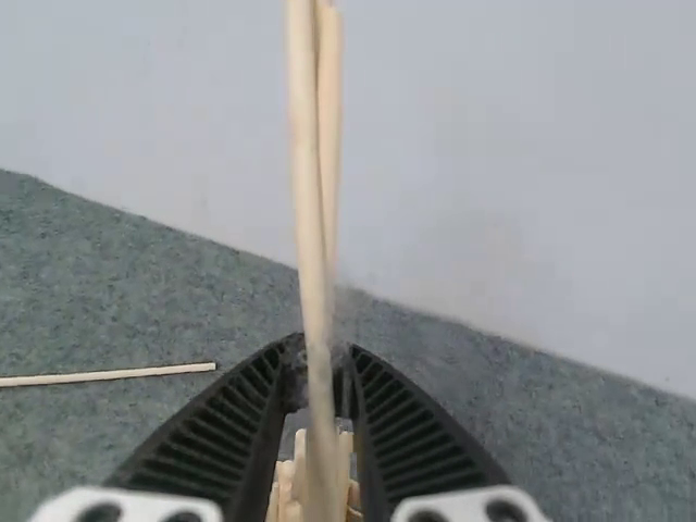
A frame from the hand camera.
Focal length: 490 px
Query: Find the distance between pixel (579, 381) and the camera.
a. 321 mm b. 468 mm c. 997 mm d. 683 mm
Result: b. 468 mm
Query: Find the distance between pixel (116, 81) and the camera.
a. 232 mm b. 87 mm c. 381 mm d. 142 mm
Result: c. 381 mm
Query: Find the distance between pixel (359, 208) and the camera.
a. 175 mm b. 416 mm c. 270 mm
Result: b. 416 mm
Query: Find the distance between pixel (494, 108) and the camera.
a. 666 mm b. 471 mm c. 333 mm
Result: c. 333 mm
